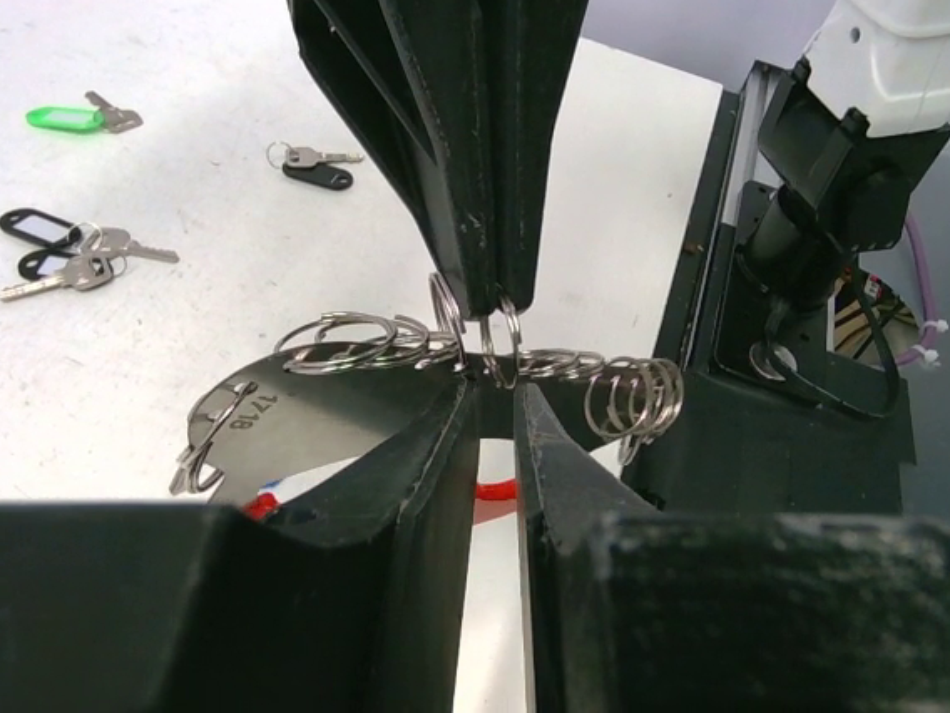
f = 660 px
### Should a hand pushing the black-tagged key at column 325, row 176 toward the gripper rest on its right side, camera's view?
no

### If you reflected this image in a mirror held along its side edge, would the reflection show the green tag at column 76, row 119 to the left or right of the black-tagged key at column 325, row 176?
right

